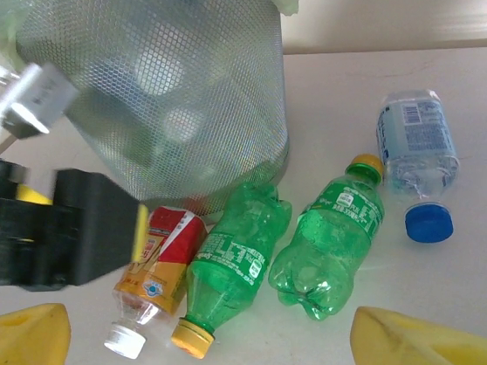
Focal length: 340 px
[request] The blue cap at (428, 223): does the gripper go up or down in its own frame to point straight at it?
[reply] down
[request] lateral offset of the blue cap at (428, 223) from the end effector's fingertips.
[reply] right: 174 mm
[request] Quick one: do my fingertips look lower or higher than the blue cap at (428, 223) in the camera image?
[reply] lower
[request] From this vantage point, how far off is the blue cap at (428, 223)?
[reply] 270 mm
